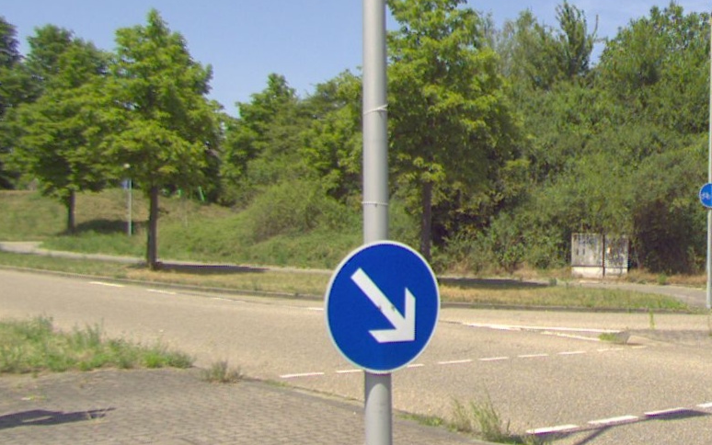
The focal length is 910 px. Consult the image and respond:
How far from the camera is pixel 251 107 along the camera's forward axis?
60116 millimetres

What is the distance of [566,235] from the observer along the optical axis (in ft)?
106

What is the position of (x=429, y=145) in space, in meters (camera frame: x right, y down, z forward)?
(2.13, -2.12, 26.27)

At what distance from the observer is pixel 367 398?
9.24 meters

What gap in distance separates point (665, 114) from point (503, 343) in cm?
2327

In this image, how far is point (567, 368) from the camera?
1107cm

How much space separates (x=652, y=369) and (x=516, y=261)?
71.1ft

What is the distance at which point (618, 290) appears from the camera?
2663 cm

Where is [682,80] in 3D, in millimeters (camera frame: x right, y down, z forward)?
(13135, -5623, 35525)

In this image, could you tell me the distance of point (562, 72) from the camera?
41.0 metres

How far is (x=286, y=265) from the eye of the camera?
3543 centimetres

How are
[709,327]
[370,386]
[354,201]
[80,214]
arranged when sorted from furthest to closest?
[80,214] > [354,201] > [709,327] > [370,386]

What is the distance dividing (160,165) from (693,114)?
20.0 metres

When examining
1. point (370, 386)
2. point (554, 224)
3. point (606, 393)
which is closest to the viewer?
point (606, 393)

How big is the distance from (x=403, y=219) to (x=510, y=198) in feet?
13.6

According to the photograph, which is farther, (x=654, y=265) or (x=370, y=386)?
(x=654, y=265)

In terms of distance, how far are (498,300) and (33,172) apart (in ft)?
113

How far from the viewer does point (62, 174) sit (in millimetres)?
51892

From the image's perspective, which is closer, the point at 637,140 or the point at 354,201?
the point at 637,140

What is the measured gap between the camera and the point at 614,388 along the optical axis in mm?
9424

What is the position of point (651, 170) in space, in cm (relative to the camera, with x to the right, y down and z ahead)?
(968, -168, 2896)

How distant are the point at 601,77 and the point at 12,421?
36647 mm

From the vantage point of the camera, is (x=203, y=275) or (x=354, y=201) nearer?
(x=203, y=275)
